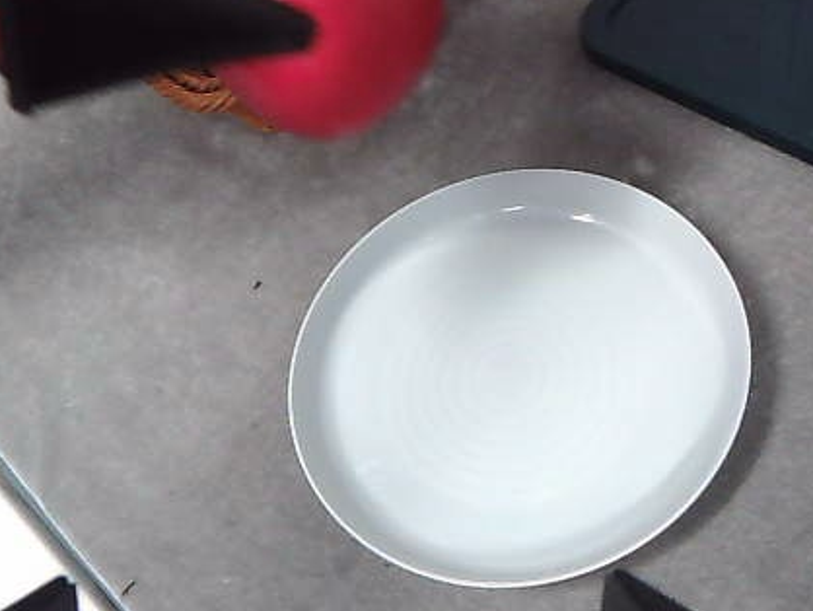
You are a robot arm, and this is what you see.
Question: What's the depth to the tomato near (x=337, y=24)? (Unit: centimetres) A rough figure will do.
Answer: 26 cm from the camera.

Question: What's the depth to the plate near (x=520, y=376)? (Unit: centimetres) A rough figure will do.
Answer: 37 cm from the camera.

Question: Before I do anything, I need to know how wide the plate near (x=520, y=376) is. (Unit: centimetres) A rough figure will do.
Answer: Something like 18 cm.

